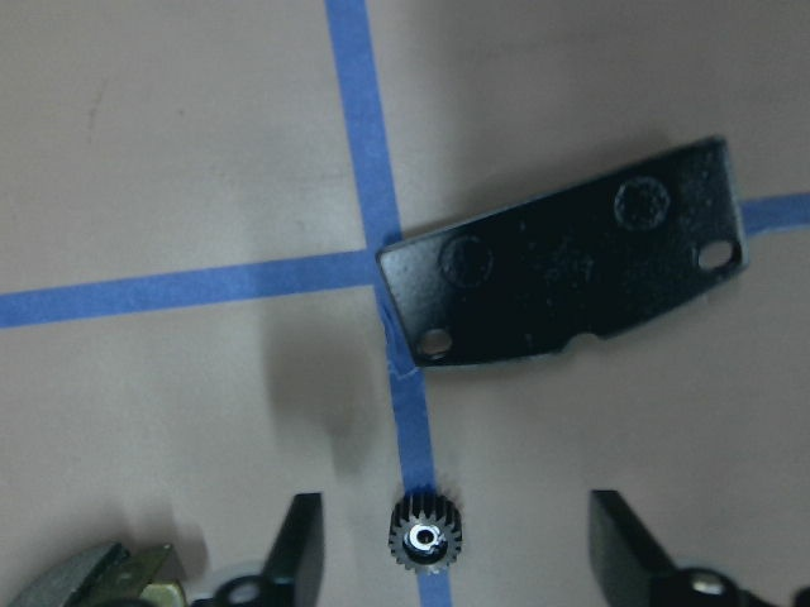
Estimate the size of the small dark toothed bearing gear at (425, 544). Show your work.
Physical size ≈ 2.2 cm
Edge pixels: (425, 493), (425, 572)
Size in pixels = 572 − 493 = 79 px
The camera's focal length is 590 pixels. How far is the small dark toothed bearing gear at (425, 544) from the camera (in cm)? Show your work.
Distance from the camera = focal length × physical size / size in pixels = 590 × 2.2 / 79 = 16.4 cm
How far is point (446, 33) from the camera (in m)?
0.146
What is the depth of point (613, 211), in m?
0.146
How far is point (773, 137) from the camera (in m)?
0.149
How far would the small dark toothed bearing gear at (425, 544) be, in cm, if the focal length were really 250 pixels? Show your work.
Distance from the camera = focal length × physical size / size in pixels = 250 × 2.2 / 79 = 7.0 cm
